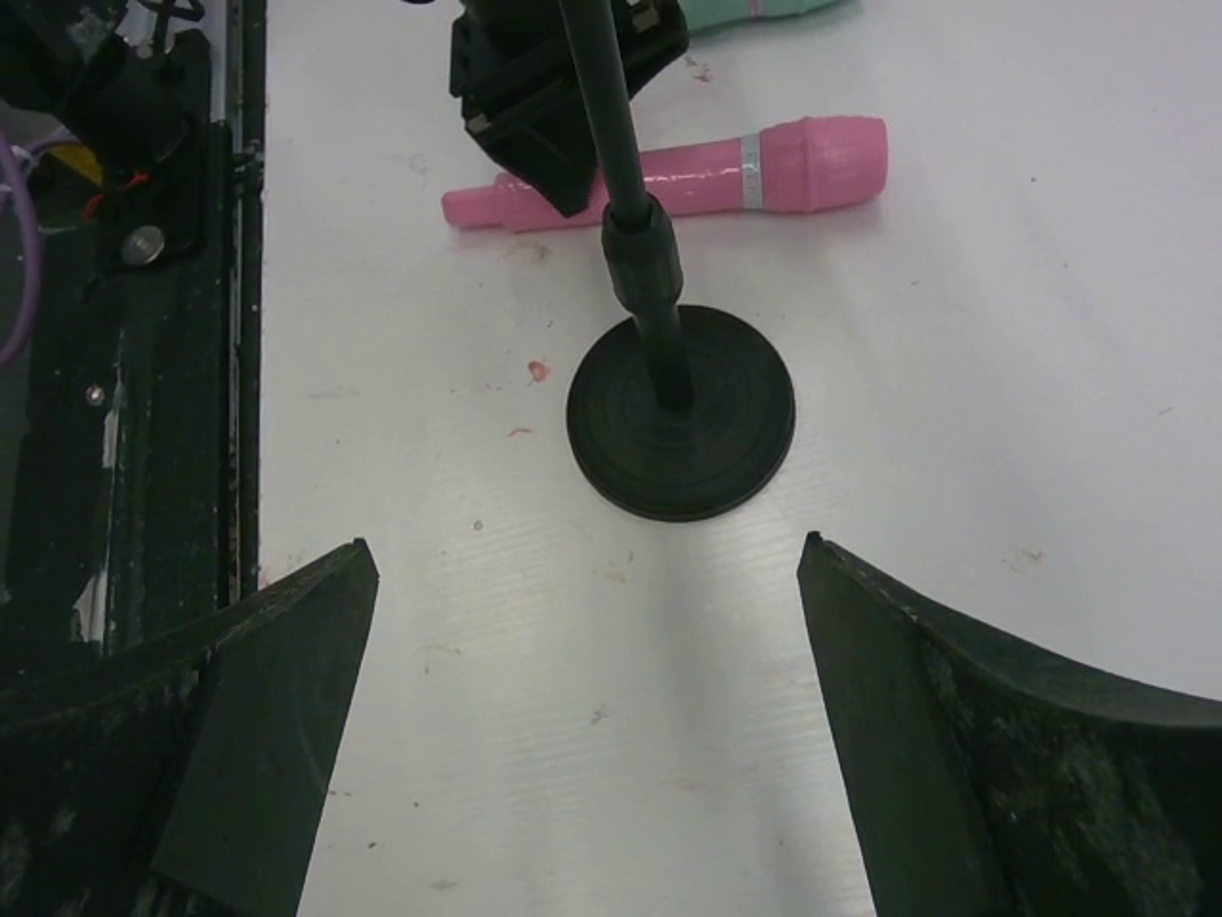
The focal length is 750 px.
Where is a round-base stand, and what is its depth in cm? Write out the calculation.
Location: (673, 467)
Endpoints: (571, 443), (791, 388)
Size in the image = sqrt((791 - 571)^2 + (443 - 388)^2) = 227 px
Physical size ≈ 10.8 cm
Distance from the camera = focal length * physical size / size in the image = 750 * 10.8 / 227 = 35.7 cm
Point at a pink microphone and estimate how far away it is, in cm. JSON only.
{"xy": [812, 163], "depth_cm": 37.7}
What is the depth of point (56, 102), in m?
0.423
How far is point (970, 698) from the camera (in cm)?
7.9
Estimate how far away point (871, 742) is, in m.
0.109
